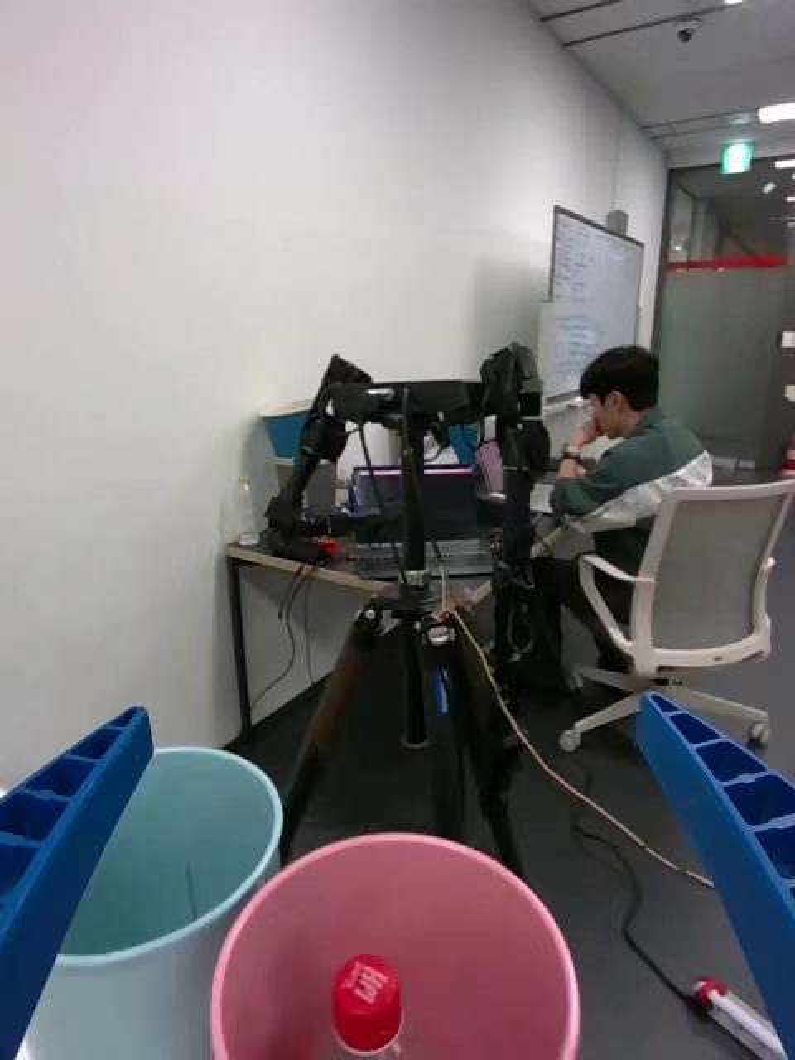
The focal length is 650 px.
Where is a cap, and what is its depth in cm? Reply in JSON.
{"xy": [366, 1002], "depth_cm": 29.3}
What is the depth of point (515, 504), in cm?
77.1
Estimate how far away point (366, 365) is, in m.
2.40
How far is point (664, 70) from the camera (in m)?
4.04
